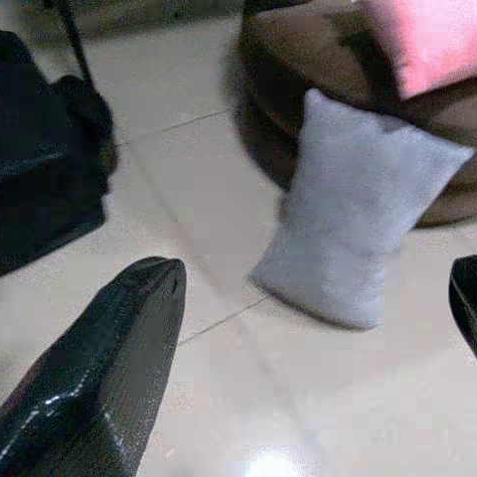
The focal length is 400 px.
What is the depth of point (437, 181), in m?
0.644
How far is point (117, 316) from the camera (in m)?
0.068
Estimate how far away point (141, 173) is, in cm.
95.2
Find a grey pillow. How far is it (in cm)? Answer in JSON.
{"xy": [356, 207], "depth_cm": 66.2}
